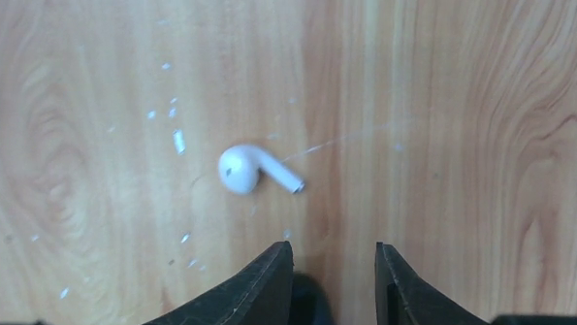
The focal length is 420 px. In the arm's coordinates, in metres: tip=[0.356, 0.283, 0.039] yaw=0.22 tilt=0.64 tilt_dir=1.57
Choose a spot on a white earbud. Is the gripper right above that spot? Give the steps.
White earbud: at (245, 158)
Spot straight below the gripper: (323, 235)
Offset right in the picture ≈ -0.028 m
Offset up in the picture ≈ 0.033 m
Picture right, in the arm's axes = (cos(yaw), sin(yaw)) = (cos(0.22), sin(0.22)) = (0.976, 0.218)
Picture up, in the arm's axes = (-sin(yaw), cos(yaw)) = (-0.218, 0.976)
Move = offset right · picture right + offset up · picture up = -0.028 · (0.976, 0.218) + 0.033 · (-0.218, 0.976) = (-0.035, 0.026) m
New position = tip + move = (0.356, 0.283) + (-0.035, 0.026) = (0.321, 0.309) m
Length of the move = √((-0.035)² + 0.026²) = 0.044 m
Lined up (within 0.02 m)? 0.044 ≥ 0.02, so no
